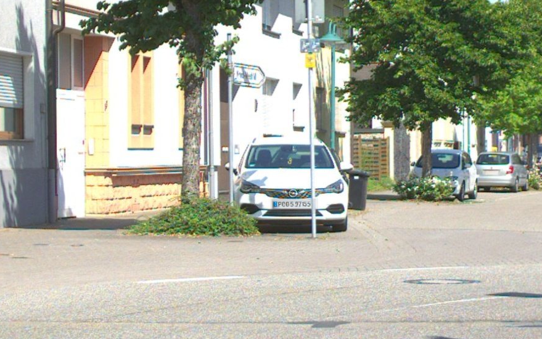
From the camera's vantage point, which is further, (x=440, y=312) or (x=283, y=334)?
(x=440, y=312)

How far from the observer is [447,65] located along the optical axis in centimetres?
6071

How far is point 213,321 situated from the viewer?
1728cm

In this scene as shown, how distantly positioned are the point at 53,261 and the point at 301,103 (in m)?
34.0

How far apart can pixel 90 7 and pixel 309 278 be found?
1631 cm

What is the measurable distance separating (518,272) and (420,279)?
4.31 ft

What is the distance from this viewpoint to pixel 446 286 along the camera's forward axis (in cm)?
2074

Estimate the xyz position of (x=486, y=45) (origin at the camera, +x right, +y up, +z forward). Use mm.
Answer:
(6189, 3524, 60661)

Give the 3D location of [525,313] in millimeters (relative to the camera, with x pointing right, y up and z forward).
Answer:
(2133, -1202, 17712)

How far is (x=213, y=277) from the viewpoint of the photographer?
21.9 m

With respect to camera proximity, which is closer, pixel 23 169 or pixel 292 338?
pixel 292 338

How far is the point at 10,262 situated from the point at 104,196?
51.9 feet

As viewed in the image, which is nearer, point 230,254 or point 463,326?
point 463,326

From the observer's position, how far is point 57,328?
54.2 ft

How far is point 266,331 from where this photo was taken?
16537 mm

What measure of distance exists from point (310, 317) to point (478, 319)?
1.41 m

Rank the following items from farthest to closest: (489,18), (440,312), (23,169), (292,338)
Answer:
(489,18) > (23,169) > (440,312) > (292,338)

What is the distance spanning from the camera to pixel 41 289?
2031cm

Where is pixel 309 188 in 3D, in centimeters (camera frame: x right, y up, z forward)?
(58, -29, 3203)

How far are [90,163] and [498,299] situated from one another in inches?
814

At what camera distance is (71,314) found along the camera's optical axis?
694 inches

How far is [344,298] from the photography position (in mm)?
19381

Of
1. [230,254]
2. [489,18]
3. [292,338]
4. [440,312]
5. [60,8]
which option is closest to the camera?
[292,338]
